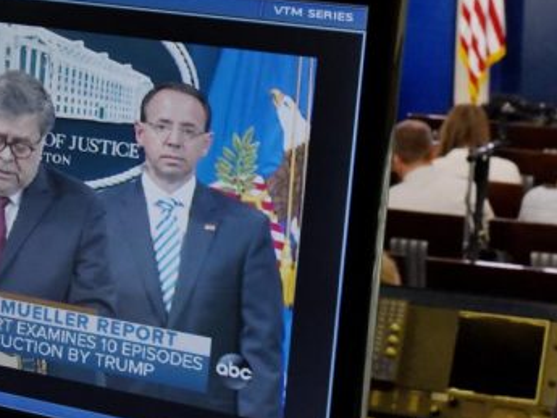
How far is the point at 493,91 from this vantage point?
50.2ft

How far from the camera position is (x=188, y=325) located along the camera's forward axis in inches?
51.8

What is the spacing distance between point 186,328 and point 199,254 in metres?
0.06

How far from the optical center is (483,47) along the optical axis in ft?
42.4

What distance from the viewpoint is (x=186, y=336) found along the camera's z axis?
132 cm

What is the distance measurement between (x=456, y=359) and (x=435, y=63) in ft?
42.8

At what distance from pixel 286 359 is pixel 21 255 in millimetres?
246

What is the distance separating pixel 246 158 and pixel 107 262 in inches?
5.9

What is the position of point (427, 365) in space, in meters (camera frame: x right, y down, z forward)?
(0.24, 0.26, 2.78)

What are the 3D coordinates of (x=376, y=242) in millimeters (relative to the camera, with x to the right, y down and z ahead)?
(72, 25, 1244)

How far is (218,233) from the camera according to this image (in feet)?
4.27

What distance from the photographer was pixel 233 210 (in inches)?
51.1

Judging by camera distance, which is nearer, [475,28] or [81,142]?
[81,142]

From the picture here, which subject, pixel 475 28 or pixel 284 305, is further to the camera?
pixel 475 28

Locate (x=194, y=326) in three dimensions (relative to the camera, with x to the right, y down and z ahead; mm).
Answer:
(-66, 93, 1313)

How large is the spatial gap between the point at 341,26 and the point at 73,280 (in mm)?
310

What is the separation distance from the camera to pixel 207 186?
131 centimetres

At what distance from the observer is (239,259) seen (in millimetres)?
1298

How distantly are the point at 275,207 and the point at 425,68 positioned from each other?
14520mm

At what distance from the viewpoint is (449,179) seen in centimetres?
673
